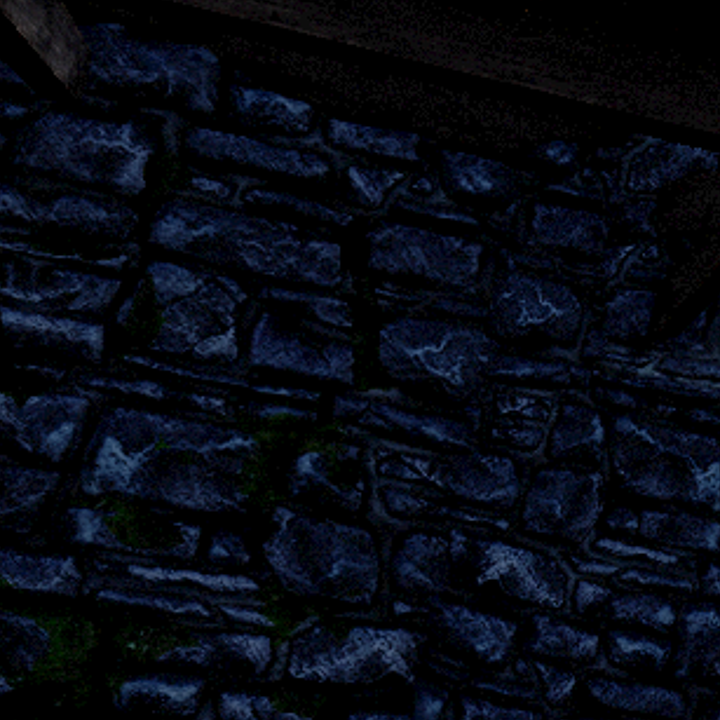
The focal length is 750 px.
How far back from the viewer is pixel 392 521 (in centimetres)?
464

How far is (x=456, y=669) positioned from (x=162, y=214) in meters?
3.20

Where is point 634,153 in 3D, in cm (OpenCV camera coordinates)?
(176, -135, 499)

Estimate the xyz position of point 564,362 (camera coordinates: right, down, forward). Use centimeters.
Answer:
(127, 0, 490)

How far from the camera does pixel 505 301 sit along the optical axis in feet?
16.0

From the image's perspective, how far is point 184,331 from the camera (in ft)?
14.2

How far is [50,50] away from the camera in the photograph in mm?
3338

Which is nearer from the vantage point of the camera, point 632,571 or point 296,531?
point 296,531

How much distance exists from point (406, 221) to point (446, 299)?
55cm

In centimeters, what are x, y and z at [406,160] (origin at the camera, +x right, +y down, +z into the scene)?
(28, -126, 469)

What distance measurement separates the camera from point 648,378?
15.8 feet

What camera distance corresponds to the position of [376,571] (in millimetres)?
4592

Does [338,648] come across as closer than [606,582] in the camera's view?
Yes

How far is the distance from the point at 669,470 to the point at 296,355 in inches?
95.8

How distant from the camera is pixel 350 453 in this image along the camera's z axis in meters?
4.57

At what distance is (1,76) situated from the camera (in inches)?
159

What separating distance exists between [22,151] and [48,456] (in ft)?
5.73

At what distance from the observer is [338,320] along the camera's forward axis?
15.0 feet

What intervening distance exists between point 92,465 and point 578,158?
141 inches

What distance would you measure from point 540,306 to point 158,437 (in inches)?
98.2
